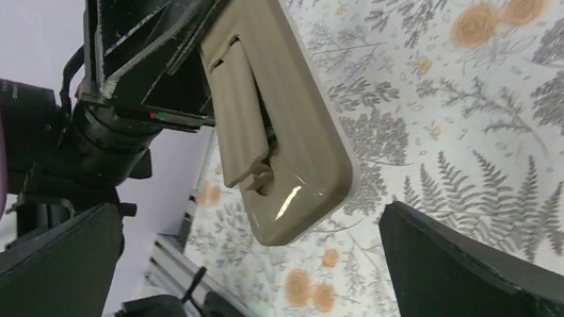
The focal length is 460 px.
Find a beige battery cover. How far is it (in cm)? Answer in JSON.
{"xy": [287, 160], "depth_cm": 15.2}
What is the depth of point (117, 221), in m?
0.15
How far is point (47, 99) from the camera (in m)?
0.29
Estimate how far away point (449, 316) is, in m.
0.10
